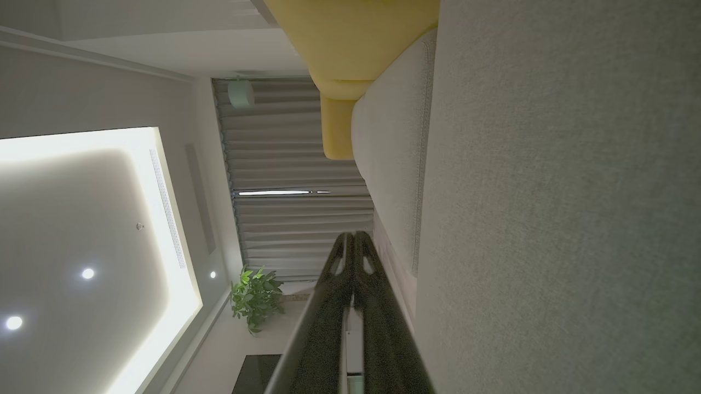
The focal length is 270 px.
* **camera proximity pixel column 492, row 218 vs pixel column 407, row 85:** Pixel column 492, row 218
* **pixel column 194, row 241 z distance from camera:** 3.37 meters
* **pixel column 596, row 184 depth value:** 0.12 meters
